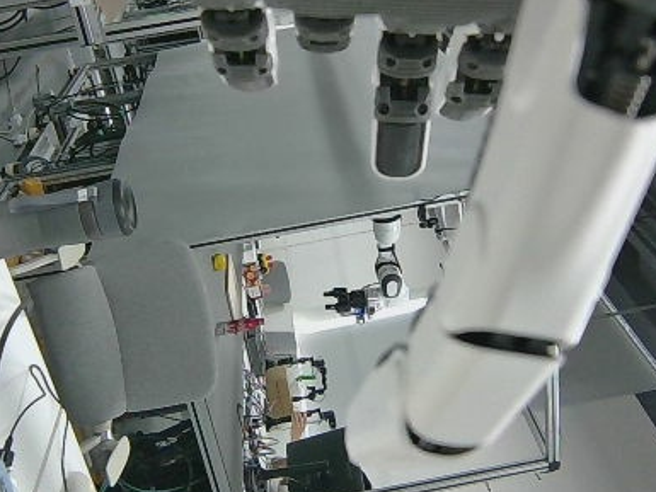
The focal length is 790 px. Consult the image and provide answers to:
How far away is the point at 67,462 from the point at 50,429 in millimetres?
76

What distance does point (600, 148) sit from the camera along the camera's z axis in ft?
0.345

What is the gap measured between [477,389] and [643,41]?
0.126m

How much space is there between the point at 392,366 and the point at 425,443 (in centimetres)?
2.5

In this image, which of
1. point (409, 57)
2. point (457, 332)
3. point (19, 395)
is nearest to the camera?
point (457, 332)

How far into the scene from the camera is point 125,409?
2.024 metres

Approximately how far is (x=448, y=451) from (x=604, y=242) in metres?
0.101

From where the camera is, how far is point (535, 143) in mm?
105

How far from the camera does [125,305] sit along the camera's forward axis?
200.7cm

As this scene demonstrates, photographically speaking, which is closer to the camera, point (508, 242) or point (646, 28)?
point (646, 28)

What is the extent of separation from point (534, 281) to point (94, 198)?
0.858 metres

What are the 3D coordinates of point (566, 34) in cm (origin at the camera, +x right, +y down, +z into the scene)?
(2.7, -2.4, 8.8)

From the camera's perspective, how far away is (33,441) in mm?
1126

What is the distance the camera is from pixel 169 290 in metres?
2.035

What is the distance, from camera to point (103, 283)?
6.526ft

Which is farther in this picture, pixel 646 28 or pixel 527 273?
pixel 527 273

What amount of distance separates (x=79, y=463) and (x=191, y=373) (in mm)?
783

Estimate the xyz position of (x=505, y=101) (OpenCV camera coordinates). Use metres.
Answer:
(0.024, -0.019, 0.104)

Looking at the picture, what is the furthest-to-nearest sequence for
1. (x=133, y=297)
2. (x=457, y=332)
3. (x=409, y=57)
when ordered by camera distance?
1. (x=133, y=297)
2. (x=409, y=57)
3. (x=457, y=332)

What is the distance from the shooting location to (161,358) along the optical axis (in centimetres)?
204.3

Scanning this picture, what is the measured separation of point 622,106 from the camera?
0.092 m

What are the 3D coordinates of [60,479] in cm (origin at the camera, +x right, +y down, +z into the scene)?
(-40.6, 35.4, 121.1)

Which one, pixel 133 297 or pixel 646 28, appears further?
pixel 133 297
